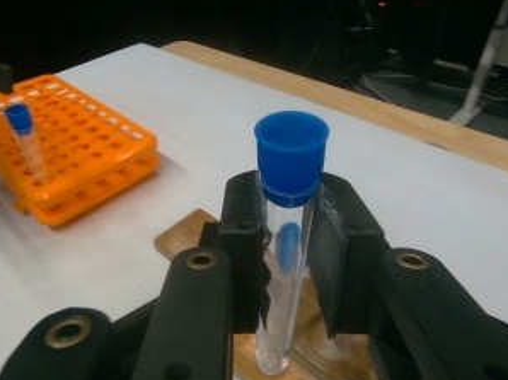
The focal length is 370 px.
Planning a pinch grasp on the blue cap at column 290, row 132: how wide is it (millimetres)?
My estimate is 13 millimetres.
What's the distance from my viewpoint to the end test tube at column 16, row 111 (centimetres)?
26.7 centimetres from the camera.
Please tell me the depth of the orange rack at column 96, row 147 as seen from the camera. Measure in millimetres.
349 millimetres from the camera.
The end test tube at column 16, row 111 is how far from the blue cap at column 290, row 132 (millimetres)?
It comes to 264 millimetres.
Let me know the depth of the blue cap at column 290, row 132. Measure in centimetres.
7.5 centimetres from the camera.
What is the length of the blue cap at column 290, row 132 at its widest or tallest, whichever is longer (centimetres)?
Roughly 1.9 centimetres.
